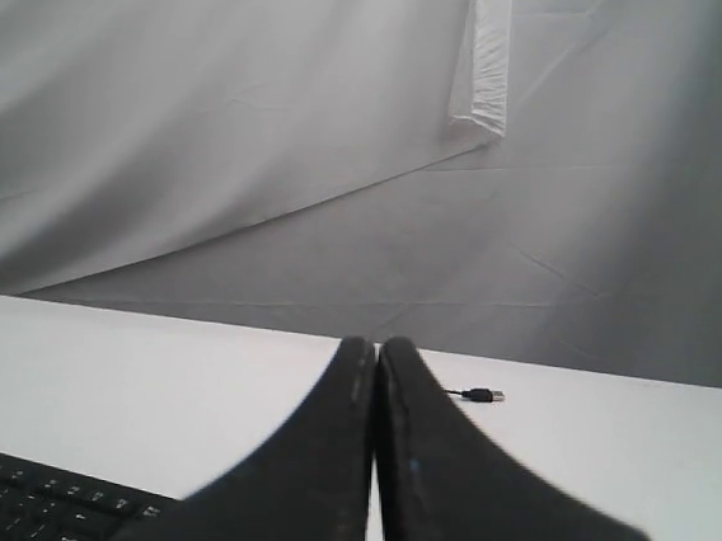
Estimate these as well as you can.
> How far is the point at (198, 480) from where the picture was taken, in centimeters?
48.6 centimeters
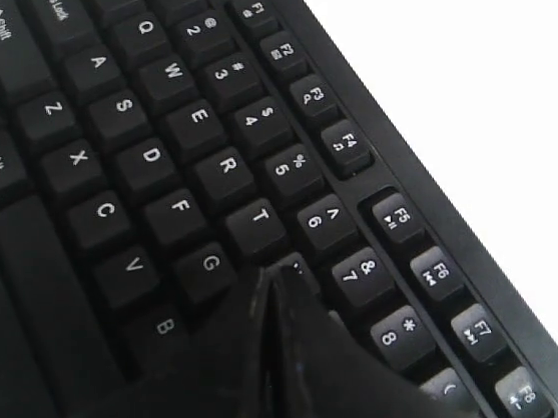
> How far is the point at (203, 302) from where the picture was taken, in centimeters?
13.8 centimeters
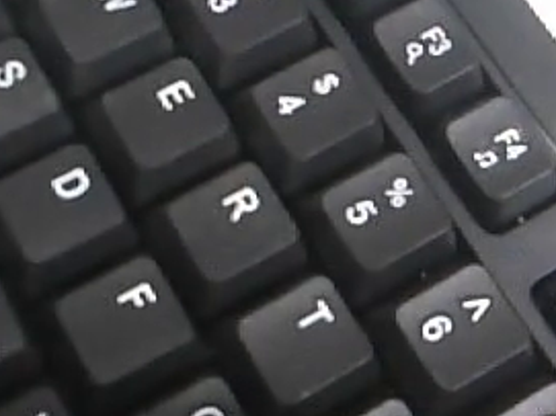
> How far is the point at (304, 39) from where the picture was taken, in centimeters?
15.1 centimeters
